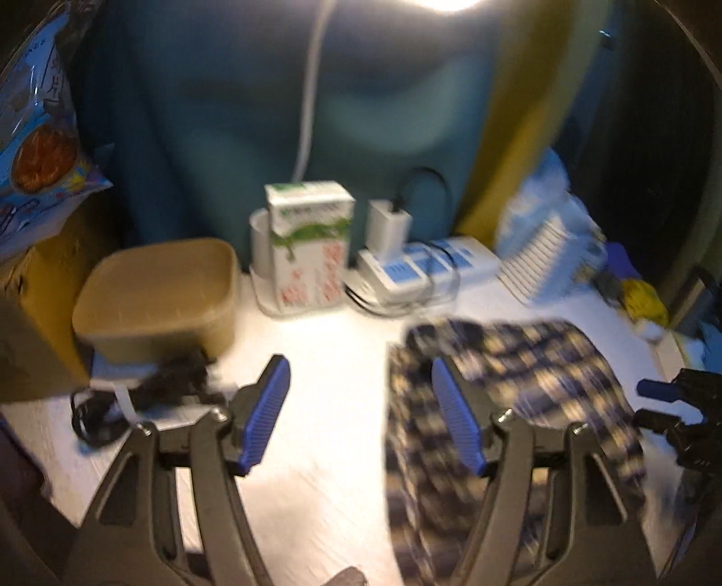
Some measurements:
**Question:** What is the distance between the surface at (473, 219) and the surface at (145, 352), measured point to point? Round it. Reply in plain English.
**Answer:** The distance separating the surface at (473, 219) and the surface at (145, 352) is roughly 40 centimeters.

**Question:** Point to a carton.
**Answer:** (312, 244)

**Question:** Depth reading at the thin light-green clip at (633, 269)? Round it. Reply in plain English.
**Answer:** I can't tell, because I don't see any thin light-green clip.

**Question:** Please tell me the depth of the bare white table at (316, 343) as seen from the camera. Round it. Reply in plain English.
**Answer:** Relative to the camera, the bare white table at (316, 343) sits at a depth of 25 centimeters.

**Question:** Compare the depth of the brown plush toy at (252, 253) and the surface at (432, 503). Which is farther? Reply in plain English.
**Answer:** I can't see the brown plush toy here.

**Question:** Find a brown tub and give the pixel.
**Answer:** (163, 298)

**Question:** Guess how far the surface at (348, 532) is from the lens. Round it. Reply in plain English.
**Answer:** The surface at (348, 532) appears at a camera distance of 13 centimeters.

